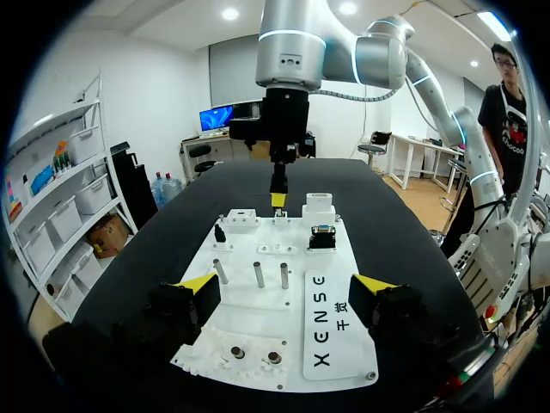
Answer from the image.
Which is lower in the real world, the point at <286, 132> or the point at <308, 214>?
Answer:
The point at <308, 214>
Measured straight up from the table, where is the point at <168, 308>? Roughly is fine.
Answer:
130 mm
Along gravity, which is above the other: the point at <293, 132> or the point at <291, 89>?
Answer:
The point at <291, 89>
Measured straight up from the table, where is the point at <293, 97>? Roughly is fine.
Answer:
220 mm
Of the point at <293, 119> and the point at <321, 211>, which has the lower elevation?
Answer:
The point at <321, 211>
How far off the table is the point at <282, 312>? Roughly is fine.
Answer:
0 mm
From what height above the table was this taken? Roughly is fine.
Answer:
192 mm
